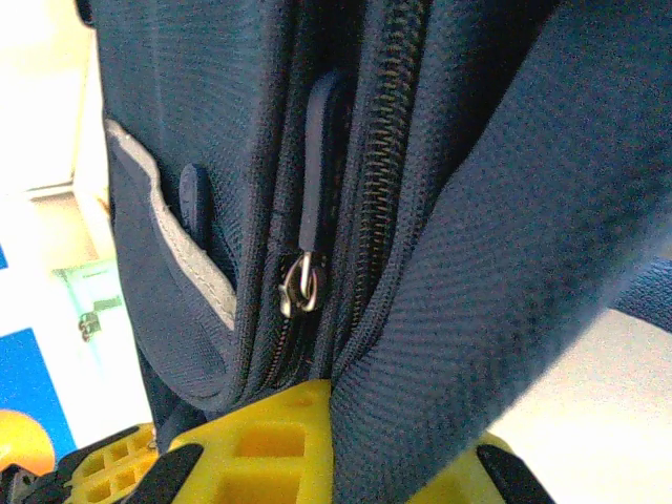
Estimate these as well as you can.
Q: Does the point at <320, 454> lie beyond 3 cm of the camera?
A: yes
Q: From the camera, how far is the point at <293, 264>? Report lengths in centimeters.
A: 8.6 cm
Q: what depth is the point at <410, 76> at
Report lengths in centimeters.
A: 6.1 cm
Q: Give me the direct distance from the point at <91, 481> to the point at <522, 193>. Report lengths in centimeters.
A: 23.3 cm
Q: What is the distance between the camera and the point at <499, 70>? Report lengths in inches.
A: 2.3 in
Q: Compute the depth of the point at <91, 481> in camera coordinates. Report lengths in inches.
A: 7.7 in
